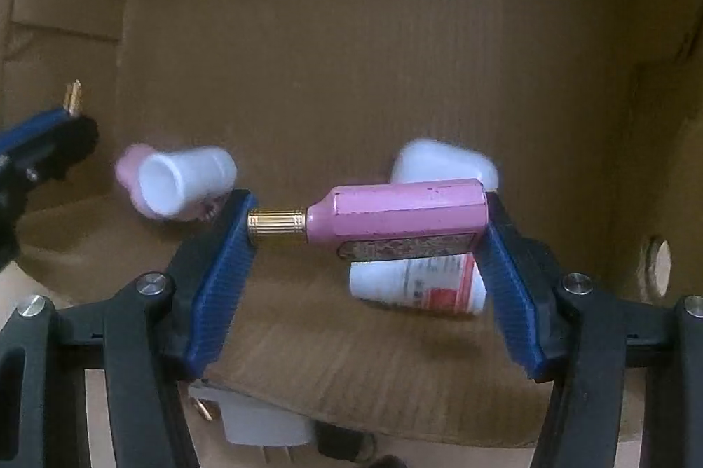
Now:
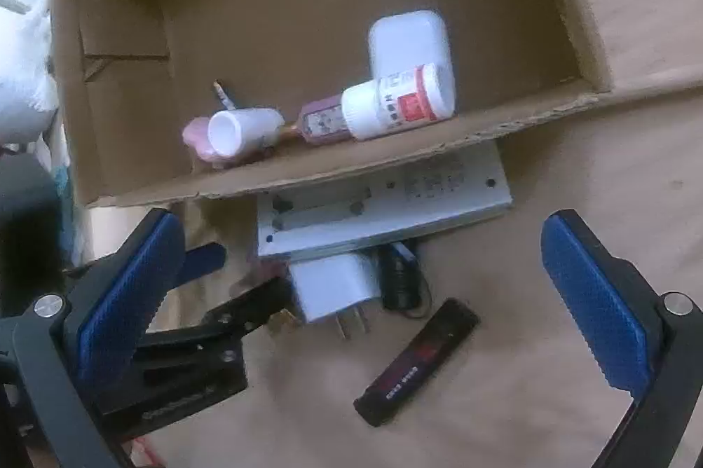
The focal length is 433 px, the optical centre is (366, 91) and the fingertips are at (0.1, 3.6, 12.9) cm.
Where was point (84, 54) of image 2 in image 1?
[12, 19]
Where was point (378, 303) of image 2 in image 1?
[311, 447]
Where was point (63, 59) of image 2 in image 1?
out of view
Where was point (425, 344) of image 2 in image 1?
out of view
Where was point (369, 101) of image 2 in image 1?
[391, 275]
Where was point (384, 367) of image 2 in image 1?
out of view
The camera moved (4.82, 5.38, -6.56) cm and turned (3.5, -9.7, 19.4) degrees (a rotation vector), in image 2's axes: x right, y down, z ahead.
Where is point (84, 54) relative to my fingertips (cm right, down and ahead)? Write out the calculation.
Match in image 1: (12, 19)
Lens distortion: too large to triangulate
Depth: about 24.4 cm
Right of the camera: about -18.9 cm
Down from the camera: about -2.5 cm
Offset = (right, down, depth) - fingertips = (-18.9, -2.5, 24.4) - (0.1, 3.6, 12.9) = (-19.0, -6.1, 11.5) cm
Between the fingers? no
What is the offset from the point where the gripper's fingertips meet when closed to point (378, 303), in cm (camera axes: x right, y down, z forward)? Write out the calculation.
Match in image 1: (311, 447)
Lens distortion: too large to triangulate
Depth: about 20.1 cm
Right of the camera: about 0.6 cm
Down from the camera: about 10.8 cm
Offset = (right, down, depth) - fingertips = (0.6, 10.8, 20.1) - (0.1, 3.6, 12.9) = (0.5, 7.2, 7.2) cm
Between the fingers? no
